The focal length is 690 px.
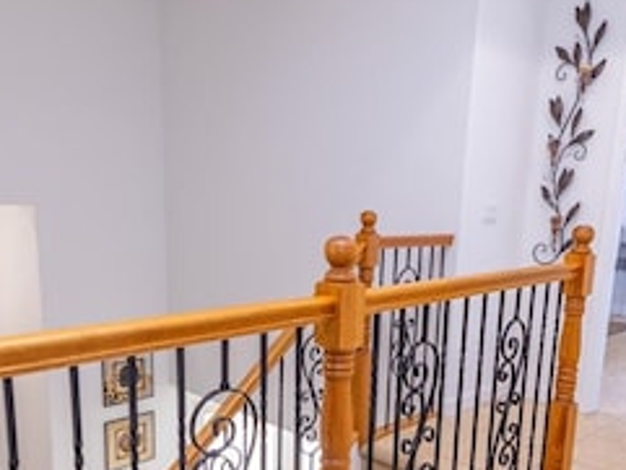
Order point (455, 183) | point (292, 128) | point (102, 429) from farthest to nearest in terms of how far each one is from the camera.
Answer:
1. point (102, 429)
2. point (292, 128)
3. point (455, 183)

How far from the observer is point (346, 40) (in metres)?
4.23

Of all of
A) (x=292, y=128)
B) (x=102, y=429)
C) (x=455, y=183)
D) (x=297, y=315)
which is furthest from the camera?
(x=102, y=429)

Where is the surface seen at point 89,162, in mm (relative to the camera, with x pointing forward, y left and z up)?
(5084, 1557, 459)

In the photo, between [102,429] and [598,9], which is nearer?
[598,9]

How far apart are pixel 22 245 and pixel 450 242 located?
3.08 metres

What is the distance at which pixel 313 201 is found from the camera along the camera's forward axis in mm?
4453

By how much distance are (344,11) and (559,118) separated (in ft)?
4.54

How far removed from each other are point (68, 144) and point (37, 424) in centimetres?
216

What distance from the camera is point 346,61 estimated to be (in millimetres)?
4225

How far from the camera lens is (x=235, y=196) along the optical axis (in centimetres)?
495

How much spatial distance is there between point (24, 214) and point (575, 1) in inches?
147

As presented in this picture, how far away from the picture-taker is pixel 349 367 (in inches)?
62.8

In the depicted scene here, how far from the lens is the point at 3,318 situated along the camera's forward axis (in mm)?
5326

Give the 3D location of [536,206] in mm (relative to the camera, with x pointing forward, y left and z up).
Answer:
(4001, -1305, 138)

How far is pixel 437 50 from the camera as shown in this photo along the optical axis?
12.3 feet

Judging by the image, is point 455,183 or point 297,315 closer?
point 297,315

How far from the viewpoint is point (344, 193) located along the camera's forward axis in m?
4.27

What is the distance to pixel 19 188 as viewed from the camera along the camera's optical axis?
472 centimetres

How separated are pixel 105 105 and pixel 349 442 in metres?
4.11

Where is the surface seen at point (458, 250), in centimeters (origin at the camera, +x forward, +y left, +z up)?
(365, -78, -11)

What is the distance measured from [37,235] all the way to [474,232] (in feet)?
9.62
